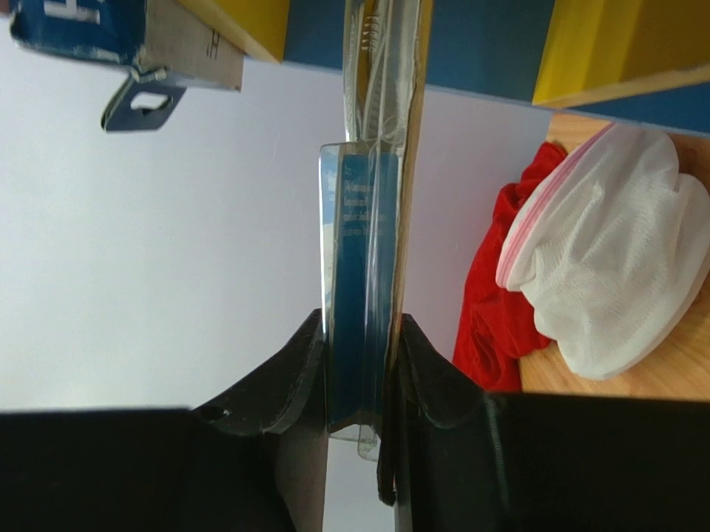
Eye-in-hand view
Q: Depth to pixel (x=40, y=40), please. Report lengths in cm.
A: 11.6 centimeters
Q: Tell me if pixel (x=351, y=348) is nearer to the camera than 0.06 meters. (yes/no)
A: No
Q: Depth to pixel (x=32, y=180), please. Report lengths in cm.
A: 68.8 centimeters
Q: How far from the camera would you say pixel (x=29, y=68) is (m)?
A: 0.639 meters
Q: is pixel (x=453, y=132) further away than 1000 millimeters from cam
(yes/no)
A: No
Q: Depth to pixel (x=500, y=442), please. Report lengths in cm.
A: 4.0 centimeters
